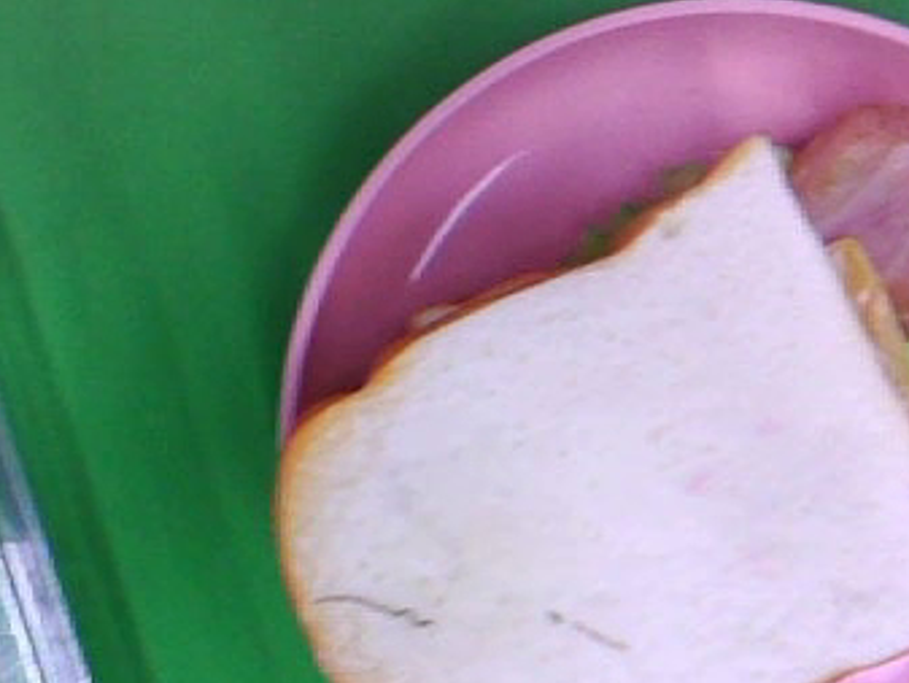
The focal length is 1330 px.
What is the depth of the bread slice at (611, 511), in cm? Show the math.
Physical size ≈ 13.3 cm
Endpoints: (322, 666), (879, 369)
Size in pixels = √((879 - 322)² + (666 - 369)²) = 631 px
Distance = focal length · physical size / size in pixels = 1330 · 13.3 / 631 = 28.0 cm
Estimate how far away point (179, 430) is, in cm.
32.9
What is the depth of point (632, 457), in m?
0.284
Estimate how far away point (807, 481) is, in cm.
28.2
